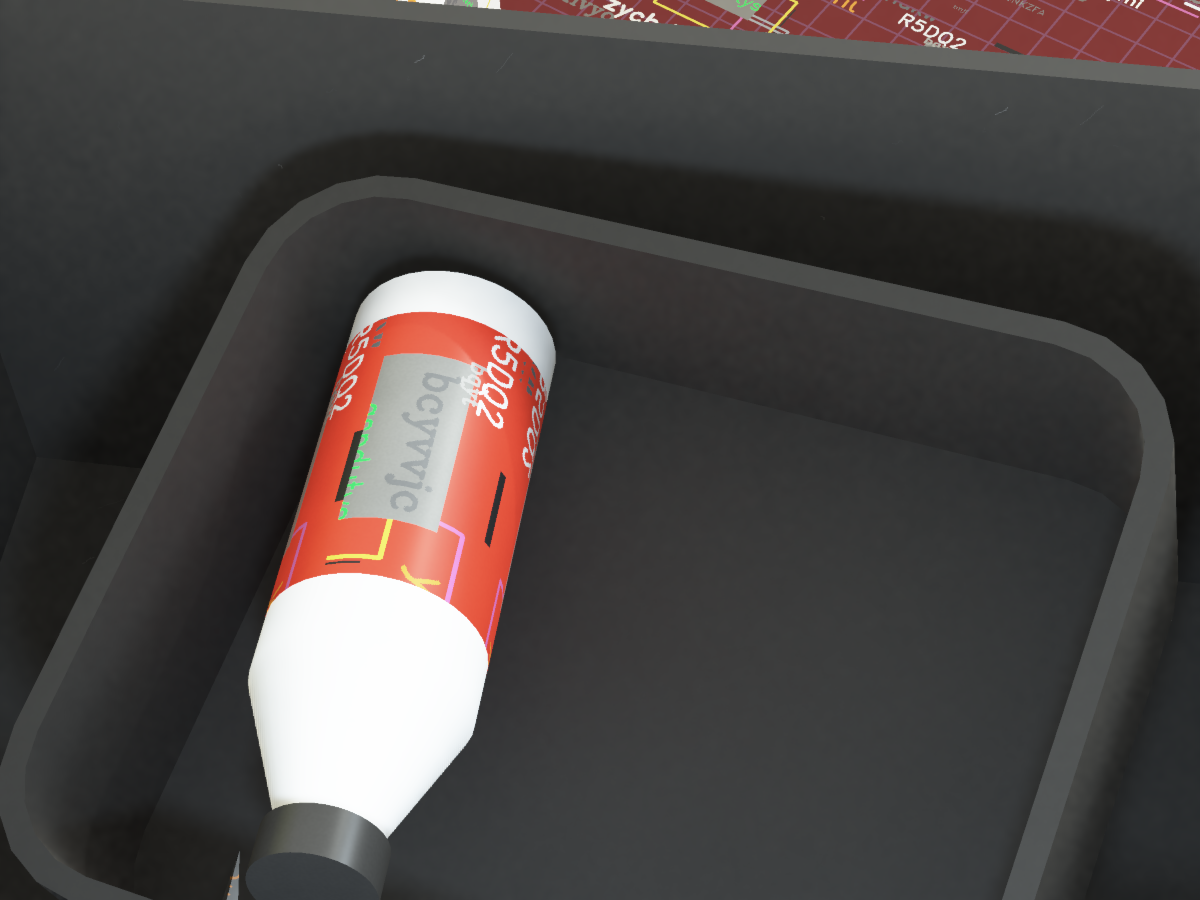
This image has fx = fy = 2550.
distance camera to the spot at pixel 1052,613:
24.8 inches.
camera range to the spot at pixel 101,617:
24.0 inches.
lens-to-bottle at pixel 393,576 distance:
23.0 inches.
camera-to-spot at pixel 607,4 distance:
89.5 inches.
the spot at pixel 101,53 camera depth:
26.9 inches.
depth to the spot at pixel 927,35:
88.2 inches.
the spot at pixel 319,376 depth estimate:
26.9 inches.
